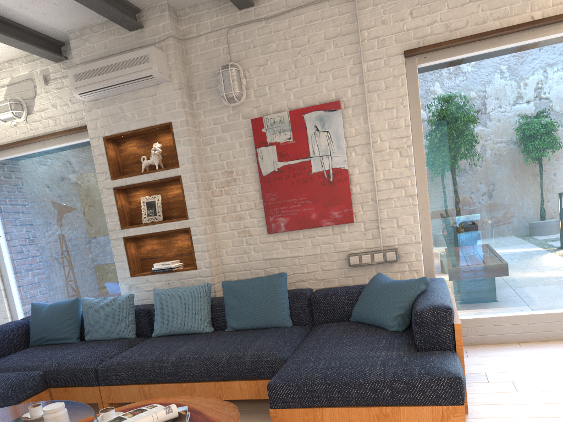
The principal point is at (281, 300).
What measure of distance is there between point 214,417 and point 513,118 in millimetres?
3104

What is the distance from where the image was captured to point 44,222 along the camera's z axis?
4878mm

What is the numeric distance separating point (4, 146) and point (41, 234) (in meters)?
0.89

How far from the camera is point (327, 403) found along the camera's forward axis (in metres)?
2.49

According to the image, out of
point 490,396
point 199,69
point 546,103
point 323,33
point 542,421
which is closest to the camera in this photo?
point 542,421

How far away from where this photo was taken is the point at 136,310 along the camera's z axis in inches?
164

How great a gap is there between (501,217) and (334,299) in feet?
4.75

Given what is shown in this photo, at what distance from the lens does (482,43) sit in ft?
11.3

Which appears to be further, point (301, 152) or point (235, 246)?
point (235, 246)

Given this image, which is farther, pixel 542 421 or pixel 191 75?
pixel 191 75

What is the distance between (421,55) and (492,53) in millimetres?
498

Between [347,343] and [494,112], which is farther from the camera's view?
[494,112]

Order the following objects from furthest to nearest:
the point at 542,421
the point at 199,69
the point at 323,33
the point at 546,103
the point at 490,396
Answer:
the point at 199,69, the point at 323,33, the point at 546,103, the point at 490,396, the point at 542,421

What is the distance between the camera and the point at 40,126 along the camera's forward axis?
14.9 feet

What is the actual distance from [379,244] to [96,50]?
114 inches

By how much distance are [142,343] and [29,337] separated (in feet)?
4.23

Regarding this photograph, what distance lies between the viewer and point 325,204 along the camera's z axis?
3.93m

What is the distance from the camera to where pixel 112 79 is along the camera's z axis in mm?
3856

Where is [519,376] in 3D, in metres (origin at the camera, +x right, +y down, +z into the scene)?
(1.56, 0.50, 3.15)

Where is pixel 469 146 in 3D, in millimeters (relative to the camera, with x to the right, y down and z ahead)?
(1435, -1172, 3663)

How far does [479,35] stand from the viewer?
338 cm

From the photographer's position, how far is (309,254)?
4.08 m

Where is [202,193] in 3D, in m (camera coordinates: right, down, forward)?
(-0.68, -0.92, 4.13)
